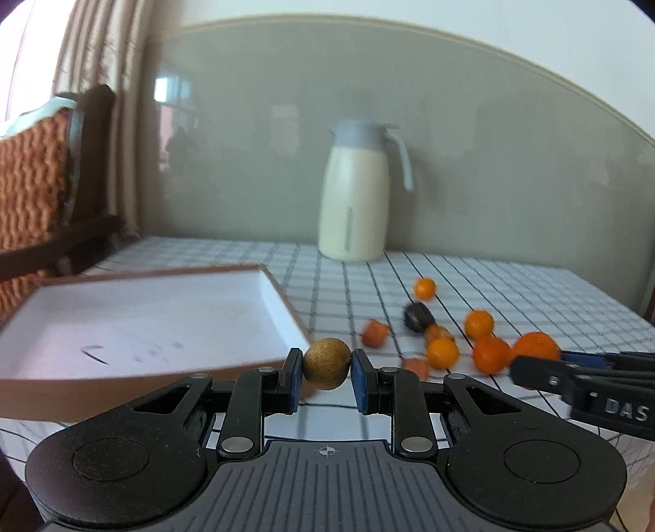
Tell me how far into the scene the spot at pixel (121, 93) sits, measured from the camera. (in millimetres)
525
From where the camera is, is the white box located at (123, 327) the more distant one compared to the small brown round fruit located at (326, 363)? Write 1 for yes and 0 for no.
1
how far the white box located at (123, 327) from the small brown round fruit located at (326, 363)
(in millimetres)
290
